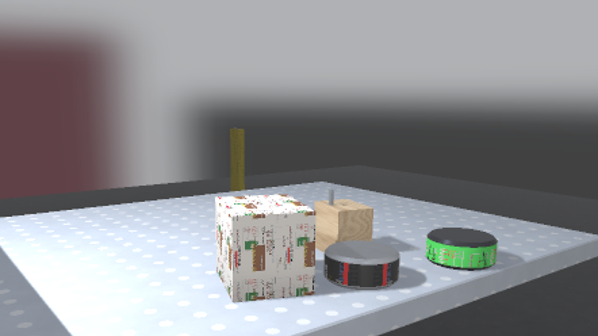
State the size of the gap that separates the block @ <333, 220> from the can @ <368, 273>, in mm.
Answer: 30 millimeters.
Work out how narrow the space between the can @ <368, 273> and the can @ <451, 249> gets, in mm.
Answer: 69 millimeters.
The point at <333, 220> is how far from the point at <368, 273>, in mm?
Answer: 130 millimeters.
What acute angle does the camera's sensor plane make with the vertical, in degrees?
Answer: 7 degrees.
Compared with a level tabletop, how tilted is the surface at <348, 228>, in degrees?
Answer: 90 degrees.
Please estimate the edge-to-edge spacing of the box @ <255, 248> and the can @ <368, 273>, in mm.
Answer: 27 millimeters.
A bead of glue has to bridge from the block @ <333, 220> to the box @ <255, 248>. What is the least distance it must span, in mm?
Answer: 70 millimeters.
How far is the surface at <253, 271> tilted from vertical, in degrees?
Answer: 0 degrees.
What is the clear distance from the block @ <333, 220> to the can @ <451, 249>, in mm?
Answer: 69 millimeters.
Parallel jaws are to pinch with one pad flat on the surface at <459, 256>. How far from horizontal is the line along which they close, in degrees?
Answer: 0 degrees.
